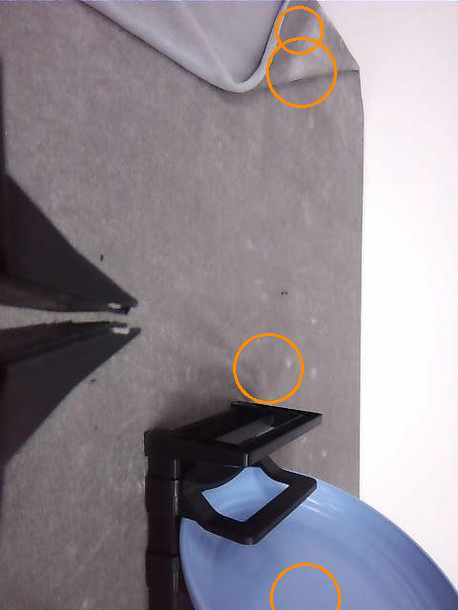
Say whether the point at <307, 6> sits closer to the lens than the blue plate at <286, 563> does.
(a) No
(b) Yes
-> (a) No
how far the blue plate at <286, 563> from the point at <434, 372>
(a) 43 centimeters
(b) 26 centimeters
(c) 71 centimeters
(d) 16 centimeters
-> (a) 43 centimeters
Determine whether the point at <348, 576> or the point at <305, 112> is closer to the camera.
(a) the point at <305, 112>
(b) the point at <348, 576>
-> (b) the point at <348, 576>
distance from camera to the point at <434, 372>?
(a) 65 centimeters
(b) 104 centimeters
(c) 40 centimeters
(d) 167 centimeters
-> (a) 65 centimeters
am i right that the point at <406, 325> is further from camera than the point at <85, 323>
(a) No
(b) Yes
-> (b) Yes
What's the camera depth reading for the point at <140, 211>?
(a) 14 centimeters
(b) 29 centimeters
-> (b) 29 centimeters
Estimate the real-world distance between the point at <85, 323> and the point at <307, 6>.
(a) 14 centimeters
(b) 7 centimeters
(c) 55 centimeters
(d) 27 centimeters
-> (c) 55 centimeters
